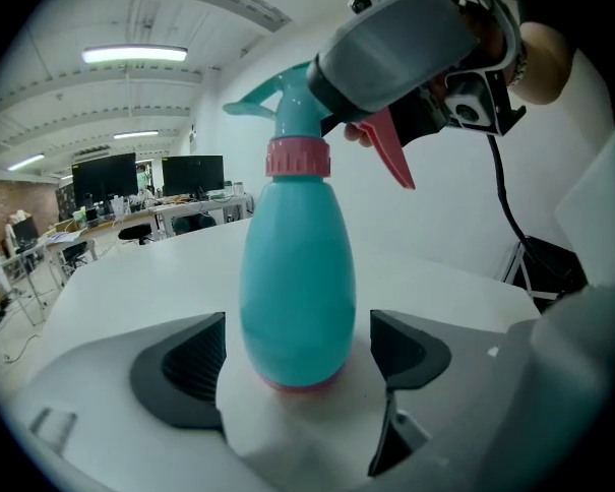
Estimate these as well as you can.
Of the spot at pixel [225, 203] and the spot at pixel [377, 268], the more distant from the viewpoint is the spot at pixel [225, 203].
Along the camera's viewing axis, the spot at pixel [245, 362] is 11.1 centimeters out.
From the viewpoint of this photo, the spot at pixel [247, 150] is 151.2 centimeters away.
From the lens, the spot at pixel [435, 208] is about 72.8 centimeters away.
Of the spot at pixel [409, 233] and the spot at pixel [227, 163], the one in front from the camera's view is the spot at pixel [409, 233].
The distance of the spot at pixel [247, 150] from the spot at pixel [227, 163] is about 55.9 centimeters.
